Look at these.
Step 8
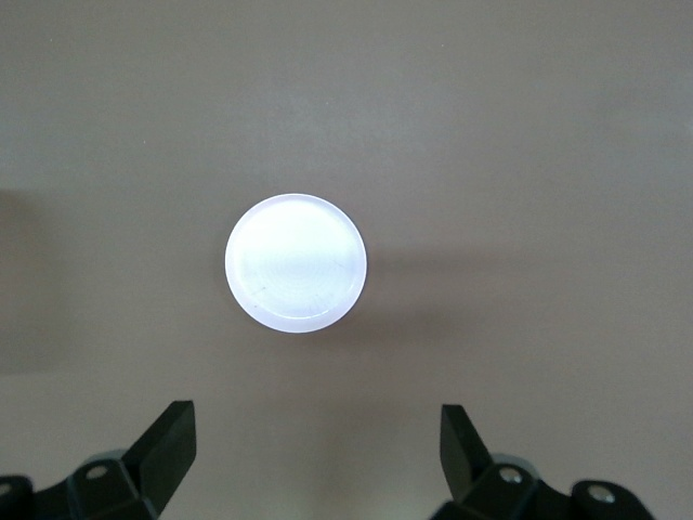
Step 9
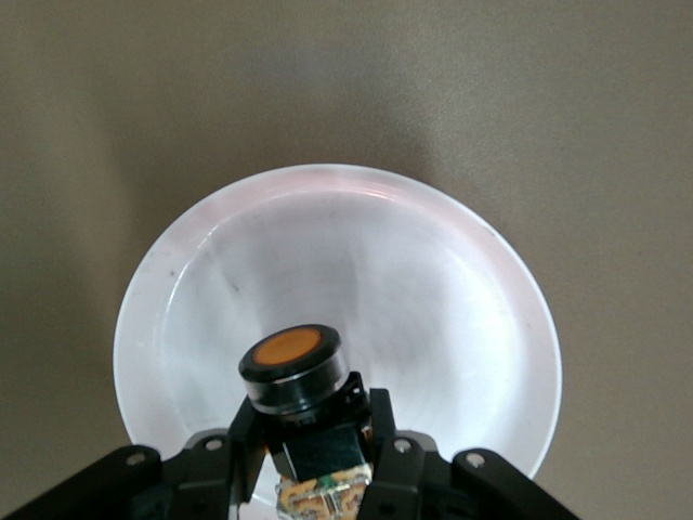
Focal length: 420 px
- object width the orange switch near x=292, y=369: 1.3 inches
